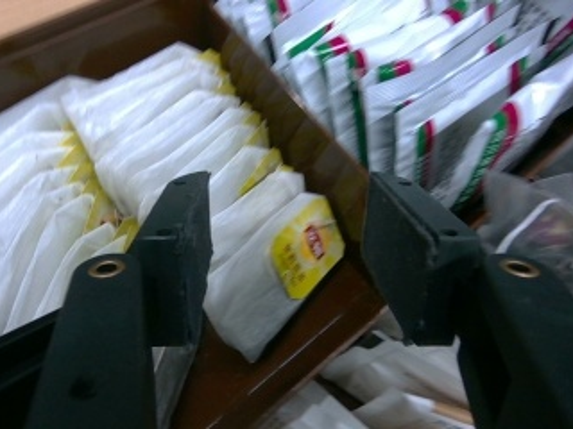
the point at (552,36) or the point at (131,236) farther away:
point at (552,36)
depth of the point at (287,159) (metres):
0.152
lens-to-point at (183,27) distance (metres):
0.145
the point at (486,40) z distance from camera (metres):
0.147
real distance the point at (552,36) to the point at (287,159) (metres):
0.111
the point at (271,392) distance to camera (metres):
0.121
